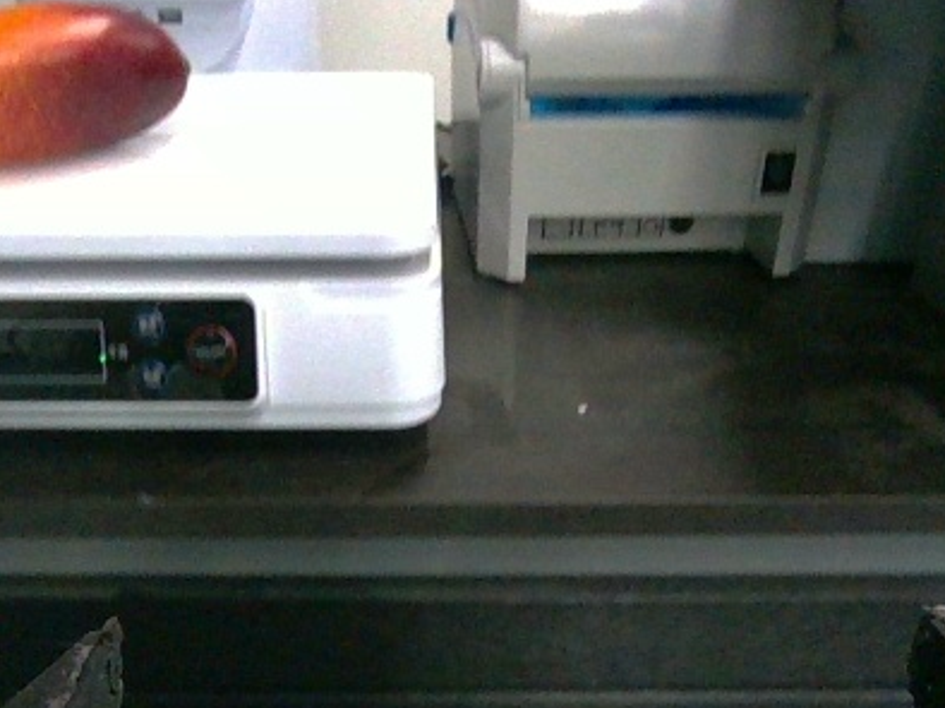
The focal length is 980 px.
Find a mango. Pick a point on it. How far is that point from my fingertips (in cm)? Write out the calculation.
Where the fingertips would meet: at (501, 658), depth ≈ 10.1 cm
Mango: at (27, 82), depth ≈ 35.5 cm
Ahead = object depth − fingertip depth = 35.5 − 10.1 = 25.4 cm
Right of the fingertips ≈ -15.1 cm
Down from the fingertips ≈ -15.4 cm
Total distance = √(ahead² + right² + down²) = √(25.4² + (-15.1)² + (-15.4)²) = 33.3 cm
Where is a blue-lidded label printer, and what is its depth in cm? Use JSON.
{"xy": [641, 56], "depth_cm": 45.1}
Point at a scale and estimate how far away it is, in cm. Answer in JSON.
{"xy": [224, 272], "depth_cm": 32.1}
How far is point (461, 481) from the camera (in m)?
0.347
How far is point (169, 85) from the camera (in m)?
0.395
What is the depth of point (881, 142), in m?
0.484
